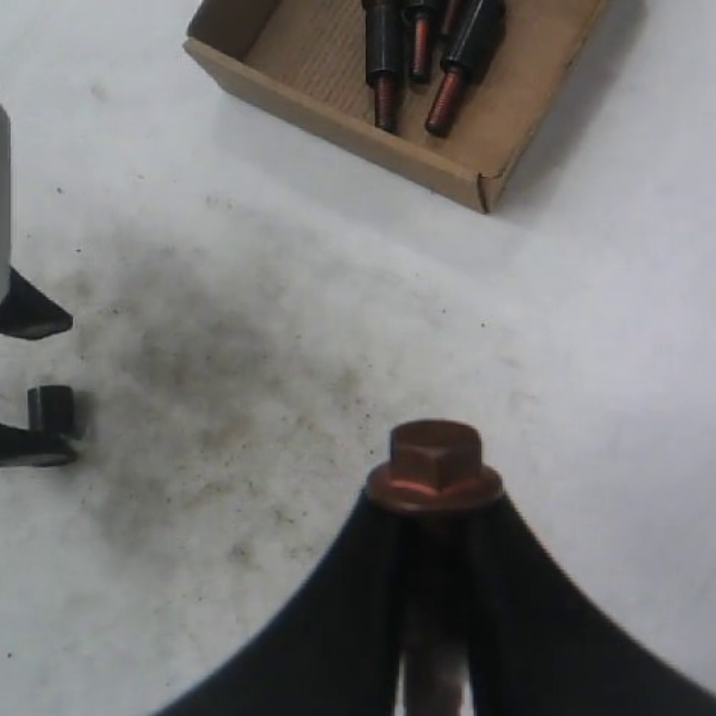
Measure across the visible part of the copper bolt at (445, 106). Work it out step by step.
True size ≈ 3.0 cm
Edge pixels: (435, 134), (459, 73)
Size in pixels = √((459 − 435)² + (134 − 73)²) = 66 px
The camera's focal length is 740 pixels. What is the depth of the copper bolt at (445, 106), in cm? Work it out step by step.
Depth = focal length × true size / size in pixels = 740 × 3.0 / 66 = 33.6 cm
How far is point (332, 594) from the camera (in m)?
0.083
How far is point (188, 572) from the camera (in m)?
0.319
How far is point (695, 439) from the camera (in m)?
0.305
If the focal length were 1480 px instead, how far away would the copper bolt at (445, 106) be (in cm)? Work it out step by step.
Depth = focal length × true size / size in pixels = 1480 × 3.0 / 66 = 67.3 cm
